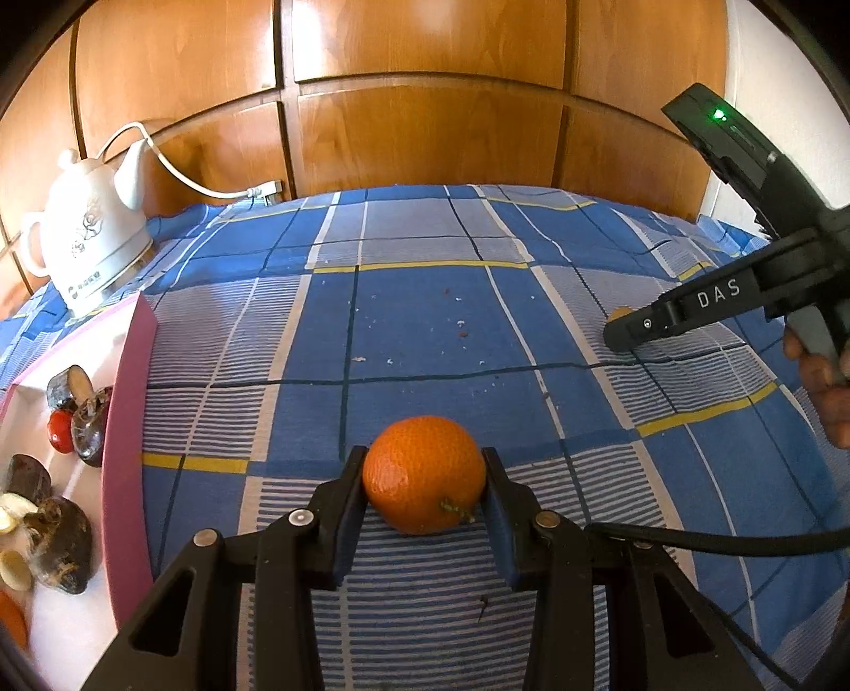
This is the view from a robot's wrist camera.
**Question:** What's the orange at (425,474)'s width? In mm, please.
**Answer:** Around 38 mm.

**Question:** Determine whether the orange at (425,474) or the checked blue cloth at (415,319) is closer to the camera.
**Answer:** The orange.

